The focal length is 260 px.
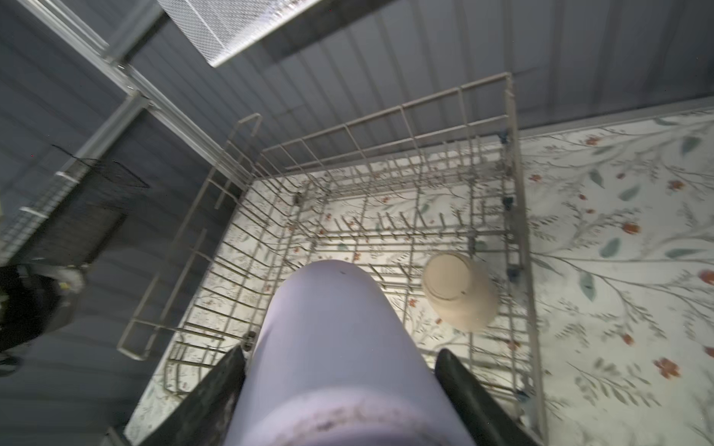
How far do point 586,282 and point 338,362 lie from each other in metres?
0.402

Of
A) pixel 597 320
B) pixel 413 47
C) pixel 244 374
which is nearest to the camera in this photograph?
pixel 244 374

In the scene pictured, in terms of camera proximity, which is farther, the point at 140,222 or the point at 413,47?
the point at 140,222

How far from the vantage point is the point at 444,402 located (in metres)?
0.067

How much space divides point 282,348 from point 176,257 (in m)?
0.858

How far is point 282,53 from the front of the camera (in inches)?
19.47

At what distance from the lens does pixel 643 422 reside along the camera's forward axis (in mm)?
270

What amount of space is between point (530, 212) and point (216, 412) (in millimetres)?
461

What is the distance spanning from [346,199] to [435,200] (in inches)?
8.30

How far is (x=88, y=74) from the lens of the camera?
0.573 m

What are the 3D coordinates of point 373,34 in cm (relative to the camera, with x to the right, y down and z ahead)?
(2.7, -29.8, 42.7)

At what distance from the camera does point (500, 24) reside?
379mm

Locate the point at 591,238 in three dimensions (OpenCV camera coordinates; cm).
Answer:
(30.9, 1.9, 36.0)

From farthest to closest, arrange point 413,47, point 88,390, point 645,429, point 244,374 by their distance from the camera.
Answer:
1. point 88,390
2. point 413,47
3. point 645,429
4. point 244,374

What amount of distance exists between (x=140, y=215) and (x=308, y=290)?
0.802m

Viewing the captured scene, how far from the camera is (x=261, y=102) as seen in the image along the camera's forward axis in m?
0.616

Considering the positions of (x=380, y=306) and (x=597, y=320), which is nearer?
(x=380, y=306)

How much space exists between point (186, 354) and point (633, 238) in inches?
33.96

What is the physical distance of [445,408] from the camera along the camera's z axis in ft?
0.214

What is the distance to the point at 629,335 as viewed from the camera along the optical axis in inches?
11.89

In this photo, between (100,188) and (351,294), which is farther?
(100,188)

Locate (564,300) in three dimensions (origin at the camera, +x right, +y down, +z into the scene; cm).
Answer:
(25.9, 9.1, 34.1)

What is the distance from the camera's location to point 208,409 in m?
0.066
